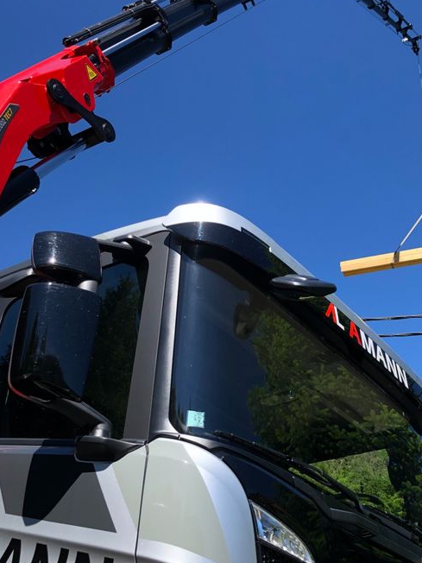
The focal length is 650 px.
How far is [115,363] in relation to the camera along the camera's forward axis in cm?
208

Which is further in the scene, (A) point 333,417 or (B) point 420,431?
(B) point 420,431

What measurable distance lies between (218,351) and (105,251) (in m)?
0.57

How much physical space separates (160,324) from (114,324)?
0.21 metres

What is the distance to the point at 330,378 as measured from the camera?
8.88 feet

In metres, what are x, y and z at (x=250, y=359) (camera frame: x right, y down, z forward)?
(0.14, 0.27, 2.23)

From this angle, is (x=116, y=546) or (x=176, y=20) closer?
(x=116, y=546)

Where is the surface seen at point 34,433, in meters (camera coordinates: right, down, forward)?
(-0.58, 0.51, 2.17)

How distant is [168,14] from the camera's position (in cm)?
765

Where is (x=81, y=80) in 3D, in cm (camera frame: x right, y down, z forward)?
(-117, -182, 607)

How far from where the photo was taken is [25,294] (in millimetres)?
1977

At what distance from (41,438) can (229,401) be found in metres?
0.62

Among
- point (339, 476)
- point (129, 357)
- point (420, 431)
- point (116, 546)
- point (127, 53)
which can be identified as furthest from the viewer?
point (127, 53)

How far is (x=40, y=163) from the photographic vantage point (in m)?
5.96

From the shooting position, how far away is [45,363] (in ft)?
5.82

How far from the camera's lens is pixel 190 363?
200 cm

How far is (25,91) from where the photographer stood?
17.4ft

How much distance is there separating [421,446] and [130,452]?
6.64 feet

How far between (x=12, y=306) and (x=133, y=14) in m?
5.64

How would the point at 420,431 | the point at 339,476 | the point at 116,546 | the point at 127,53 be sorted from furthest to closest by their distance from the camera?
1. the point at 127,53
2. the point at 420,431
3. the point at 339,476
4. the point at 116,546

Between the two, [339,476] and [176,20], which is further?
[176,20]

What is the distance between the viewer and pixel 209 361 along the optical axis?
2.05 meters

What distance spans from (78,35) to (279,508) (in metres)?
6.17
